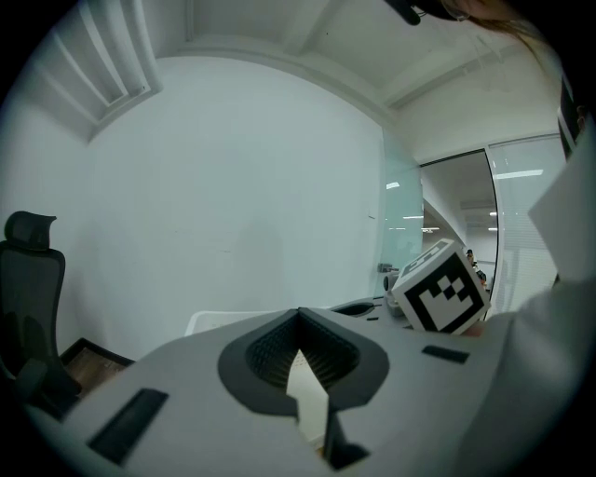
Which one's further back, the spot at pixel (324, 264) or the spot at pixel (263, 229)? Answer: spot at pixel (324, 264)
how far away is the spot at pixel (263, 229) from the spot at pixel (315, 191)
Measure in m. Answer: 0.413
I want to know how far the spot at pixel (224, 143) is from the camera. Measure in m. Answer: 0.642
